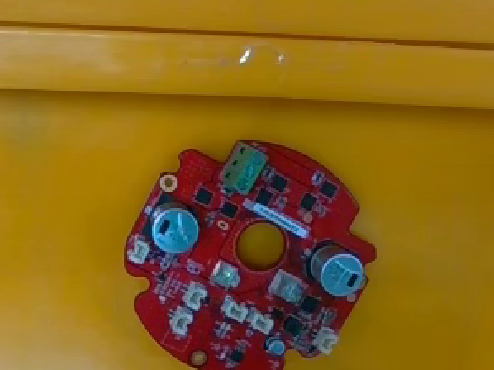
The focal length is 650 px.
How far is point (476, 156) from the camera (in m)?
0.244
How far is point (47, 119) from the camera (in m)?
0.229
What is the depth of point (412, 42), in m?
0.165
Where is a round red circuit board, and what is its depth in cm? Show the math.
Position in the image: (197, 294)
Opposite edges: (194, 365), (300, 153)
Size in pixels = √((300 - 194)² + (365 - 153)²) = 237 px
Actual size ≈ 9.0 cm
Distance from the camera = focal length × actual size / size in pixels = 650 × 9.0 / 237 = 24.7 cm
